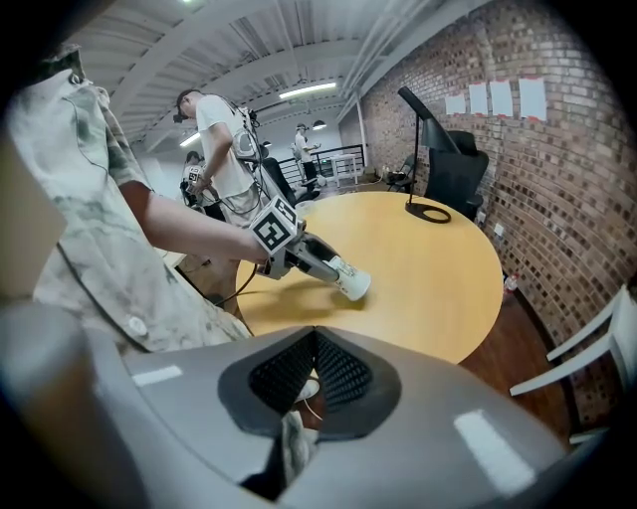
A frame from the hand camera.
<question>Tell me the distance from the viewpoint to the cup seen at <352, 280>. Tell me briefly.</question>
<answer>Around 29.6 cm.</answer>
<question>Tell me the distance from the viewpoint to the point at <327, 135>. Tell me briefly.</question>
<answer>Around 396.5 cm.</answer>
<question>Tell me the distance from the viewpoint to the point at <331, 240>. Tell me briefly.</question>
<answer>Around 53.4 cm.</answer>
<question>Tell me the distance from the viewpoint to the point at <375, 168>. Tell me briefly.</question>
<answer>Around 330.4 cm.</answer>
